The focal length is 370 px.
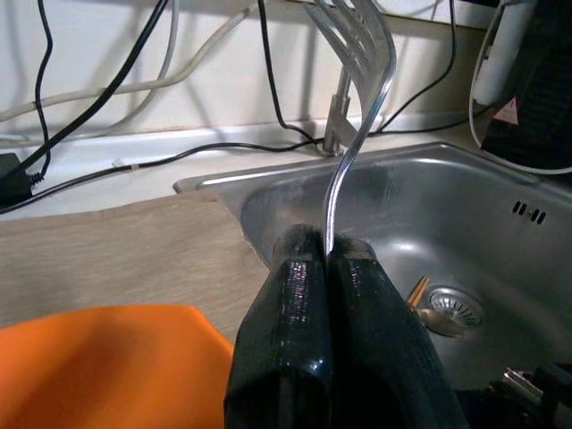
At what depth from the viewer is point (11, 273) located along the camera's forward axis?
266 mm

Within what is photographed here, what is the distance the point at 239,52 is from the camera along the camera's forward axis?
471 millimetres

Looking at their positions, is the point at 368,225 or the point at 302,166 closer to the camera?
the point at 302,166

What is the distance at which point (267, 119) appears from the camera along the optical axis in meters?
0.555

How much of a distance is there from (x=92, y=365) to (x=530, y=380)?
0.172 meters

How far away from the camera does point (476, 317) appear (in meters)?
0.582

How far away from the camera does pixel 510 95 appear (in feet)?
2.029

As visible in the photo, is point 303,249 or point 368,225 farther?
point 368,225

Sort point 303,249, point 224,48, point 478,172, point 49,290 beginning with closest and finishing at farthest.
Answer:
point 303,249 < point 49,290 < point 224,48 < point 478,172

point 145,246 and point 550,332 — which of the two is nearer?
point 145,246

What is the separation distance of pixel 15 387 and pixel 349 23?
18.7 cm

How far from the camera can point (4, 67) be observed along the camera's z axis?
34.0 cm

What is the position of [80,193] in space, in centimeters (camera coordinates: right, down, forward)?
(-22.1, -2.3, 38.2)

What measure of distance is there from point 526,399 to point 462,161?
0.595 metres

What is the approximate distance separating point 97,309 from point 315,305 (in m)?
0.145

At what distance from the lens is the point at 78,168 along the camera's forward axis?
1.337ft

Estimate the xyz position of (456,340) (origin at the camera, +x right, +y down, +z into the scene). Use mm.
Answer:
(244, 184, 526)

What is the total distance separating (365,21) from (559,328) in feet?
2.048

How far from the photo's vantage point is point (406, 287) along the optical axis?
616 millimetres

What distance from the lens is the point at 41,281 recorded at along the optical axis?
0.265 meters

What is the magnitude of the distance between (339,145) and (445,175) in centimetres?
21.5

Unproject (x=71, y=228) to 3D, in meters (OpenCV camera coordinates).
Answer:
(-0.194, 0.012, 0.320)

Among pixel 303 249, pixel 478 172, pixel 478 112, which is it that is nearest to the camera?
pixel 303 249
